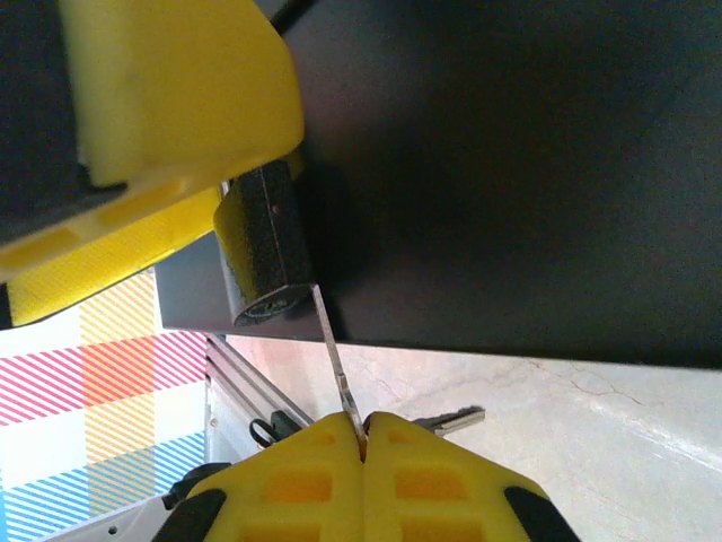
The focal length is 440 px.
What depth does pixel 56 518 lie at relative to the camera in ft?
1.910

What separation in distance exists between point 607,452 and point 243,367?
434 mm

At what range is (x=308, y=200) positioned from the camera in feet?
0.314

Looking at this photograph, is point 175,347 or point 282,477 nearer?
point 282,477

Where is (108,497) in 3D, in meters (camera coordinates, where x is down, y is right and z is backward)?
(0.318, -0.349, -0.621)

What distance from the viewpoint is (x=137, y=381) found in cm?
60.5

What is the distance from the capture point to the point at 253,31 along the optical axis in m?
0.057

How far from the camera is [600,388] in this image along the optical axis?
0.220m

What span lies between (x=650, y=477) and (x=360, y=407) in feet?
0.715

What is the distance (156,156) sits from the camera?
4.0 centimetres

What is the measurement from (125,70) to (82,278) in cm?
8.7

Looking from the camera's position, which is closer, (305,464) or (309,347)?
(305,464)

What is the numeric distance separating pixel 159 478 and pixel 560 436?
0.629 metres

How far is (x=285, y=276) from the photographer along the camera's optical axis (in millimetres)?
89

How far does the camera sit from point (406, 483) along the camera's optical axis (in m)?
0.070

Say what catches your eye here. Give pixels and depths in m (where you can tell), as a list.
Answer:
- thin silvery metal key (332, 348)
- pale marbled tabletop (598, 419): 0.222 m

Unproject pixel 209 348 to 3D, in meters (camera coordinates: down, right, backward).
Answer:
(0.111, -0.215, -0.650)

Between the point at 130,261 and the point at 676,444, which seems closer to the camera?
the point at 130,261
